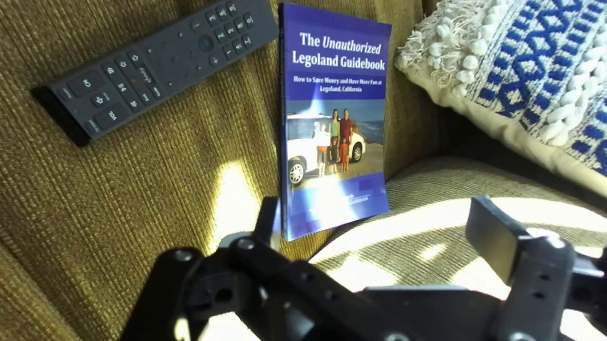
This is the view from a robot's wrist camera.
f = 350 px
When the spot at (175, 275) and the black remote near (156, 71) are compared by distance to the camera, the closer is the spot at (175, 275).
Looking through the camera, the spot at (398, 186) is about four hundred seventy-two millimetres away.
In camera coordinates, the spot at (39, 94) has a depth of two hundred twenty-two millimetres.
Seen from the camera, the spot at (57, 83) lies at a depth of two hundred eighteen millimetres.
Seen from the camera, the spot at (263, 98) lies at a depth of three hundred thirty-two millimetres.
The picture puts the spot at (426, 223) at a depth of three hundred eighty-nine millimetres.
The spot at (318, 48) lies at roughly three hundred fifty-seven millimetres from the camera.
A straight line from the black remote near (156, 71) to the spot at (426, 223) would be three hundred eight millimetres long.
